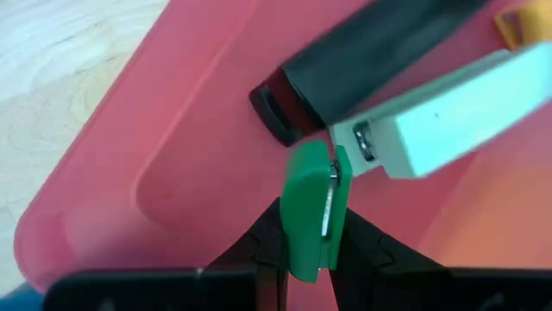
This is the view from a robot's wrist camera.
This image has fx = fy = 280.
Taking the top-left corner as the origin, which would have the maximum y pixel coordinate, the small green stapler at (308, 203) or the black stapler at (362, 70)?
the small green stapler
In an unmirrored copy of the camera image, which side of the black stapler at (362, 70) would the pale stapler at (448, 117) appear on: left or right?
right
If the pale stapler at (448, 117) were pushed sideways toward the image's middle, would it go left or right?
left
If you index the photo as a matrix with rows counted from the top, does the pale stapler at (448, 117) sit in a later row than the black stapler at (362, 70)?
yes
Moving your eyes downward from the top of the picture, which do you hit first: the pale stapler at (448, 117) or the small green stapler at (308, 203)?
the pale stapler
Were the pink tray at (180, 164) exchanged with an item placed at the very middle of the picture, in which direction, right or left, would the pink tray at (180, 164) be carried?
right
